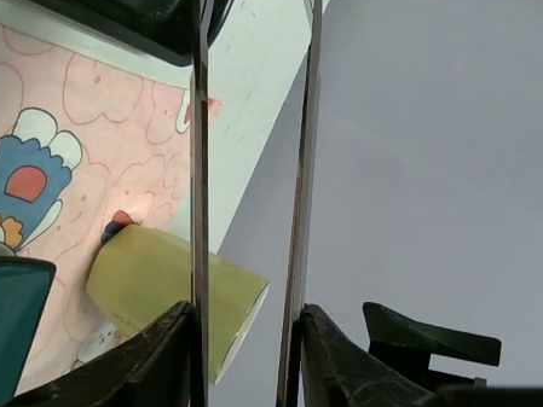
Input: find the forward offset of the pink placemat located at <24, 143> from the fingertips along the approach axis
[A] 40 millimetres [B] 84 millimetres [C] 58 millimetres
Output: B
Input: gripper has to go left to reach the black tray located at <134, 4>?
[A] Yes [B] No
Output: A
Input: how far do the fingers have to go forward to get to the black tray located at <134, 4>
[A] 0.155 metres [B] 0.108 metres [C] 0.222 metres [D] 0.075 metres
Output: A
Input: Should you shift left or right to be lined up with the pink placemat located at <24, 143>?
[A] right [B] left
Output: B
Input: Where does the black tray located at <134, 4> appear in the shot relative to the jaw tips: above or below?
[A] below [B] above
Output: B
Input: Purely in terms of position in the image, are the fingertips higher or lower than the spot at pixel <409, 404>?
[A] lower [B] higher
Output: B
